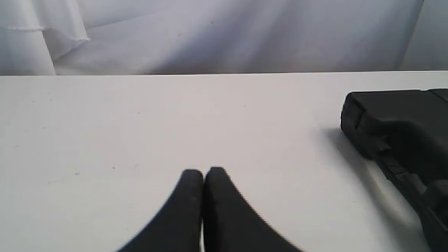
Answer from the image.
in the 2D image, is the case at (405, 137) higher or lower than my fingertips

higher

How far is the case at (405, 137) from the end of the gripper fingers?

~37.3 cm

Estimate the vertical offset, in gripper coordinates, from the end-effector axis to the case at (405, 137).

down: 10.4 cm

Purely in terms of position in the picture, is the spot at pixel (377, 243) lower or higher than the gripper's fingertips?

lower

